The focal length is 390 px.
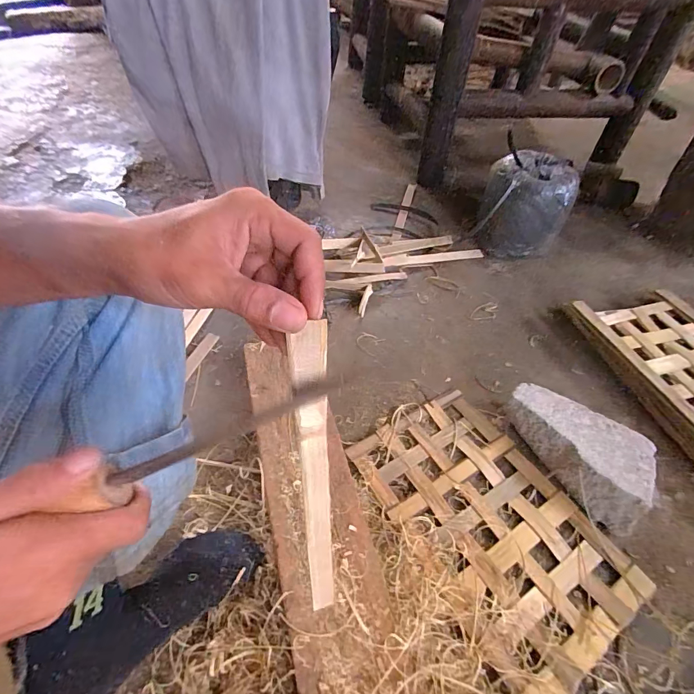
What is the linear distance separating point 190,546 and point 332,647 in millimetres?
204

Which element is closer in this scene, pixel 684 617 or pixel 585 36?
pixel 684 617

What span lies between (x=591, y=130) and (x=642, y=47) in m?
0.529

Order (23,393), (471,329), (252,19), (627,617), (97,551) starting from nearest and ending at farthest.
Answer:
(97,551), (23,393), (627,617), (252,19), (471,329)

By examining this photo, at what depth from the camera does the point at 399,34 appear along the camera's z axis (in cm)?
141.9

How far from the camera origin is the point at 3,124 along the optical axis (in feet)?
4.334

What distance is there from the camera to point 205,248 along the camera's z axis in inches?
7.80

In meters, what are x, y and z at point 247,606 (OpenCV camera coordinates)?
(-0.112, 0.293, 0.434)

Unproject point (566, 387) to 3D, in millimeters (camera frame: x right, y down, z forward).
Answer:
(382, 71, 669)

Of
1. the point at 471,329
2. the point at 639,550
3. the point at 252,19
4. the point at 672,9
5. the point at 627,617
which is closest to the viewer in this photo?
the point at 627,617

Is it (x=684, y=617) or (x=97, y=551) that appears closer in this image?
(x=97, y=551)

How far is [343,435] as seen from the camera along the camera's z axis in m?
0.602

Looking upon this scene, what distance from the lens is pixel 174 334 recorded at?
401mm

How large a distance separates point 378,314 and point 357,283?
0.097 meters

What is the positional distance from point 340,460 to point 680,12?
3.939ft

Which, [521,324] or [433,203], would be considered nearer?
[521,324]

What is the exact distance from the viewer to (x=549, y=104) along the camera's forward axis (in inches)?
40.05

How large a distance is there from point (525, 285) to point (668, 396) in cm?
35.9

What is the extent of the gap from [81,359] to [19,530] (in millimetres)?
192

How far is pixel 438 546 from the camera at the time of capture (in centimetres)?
48.3

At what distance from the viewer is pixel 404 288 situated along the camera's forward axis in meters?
0.839

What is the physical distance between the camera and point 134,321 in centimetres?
36.3

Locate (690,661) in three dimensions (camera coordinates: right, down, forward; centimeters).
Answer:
(37.3, 34.1, 41.8)
